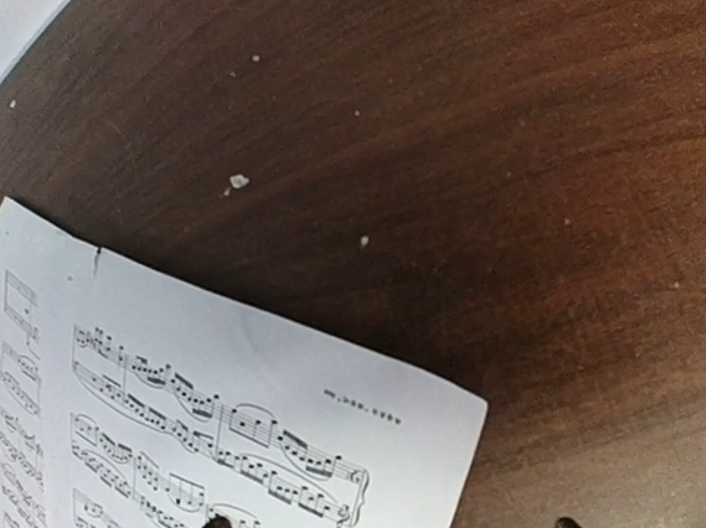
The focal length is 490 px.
more remote of pixel (49,324) and pixel (460,144) - pixel (49,324)
distance camera to pixel (15,0) - 24.5 centimeters
pixel (148,225) depth value - 19.6 centimeters
pixel (47,440) depth estimate - 23.0 centimeters
which farther pixel (662,455) or pixel (361,263) - pixel (361,263)
